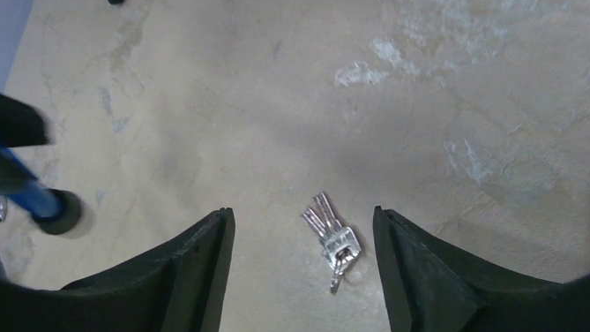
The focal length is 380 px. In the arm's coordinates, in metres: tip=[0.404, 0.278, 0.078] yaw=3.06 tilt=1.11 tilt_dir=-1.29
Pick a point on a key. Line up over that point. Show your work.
Key: pixel (337, 237)
Going straight down, the gripper lands at: (375, 223)
Gap right in the image ~ -0.023 m
Gap up in the image ~ -0.007 m
Image right, in the arm's axes = (cos(yaw), sin(yaw)) = (cos(3.06), sin(3.06)) = (-0.997, 0.082)
Image up, in the arm's axes = (-sin(yaw), cos(yaw)) = (-0.082, -0.997)
Move = gap right * image right + gap up * image up = -0.023 * (-0.997, 0.082) + (-0.007) * (-0.082, -0.997) = (0.024, 0.005) m
Target = tip + move = (0.404, 0.278) + (0.024, 0.005) = (0.428, 0.283) m
Length of the move = sqrt(0.024**2 + 0.005**2) = 0.025 m
Lined up already (within 0.02 m)? 0.025 >= 0.02, so no
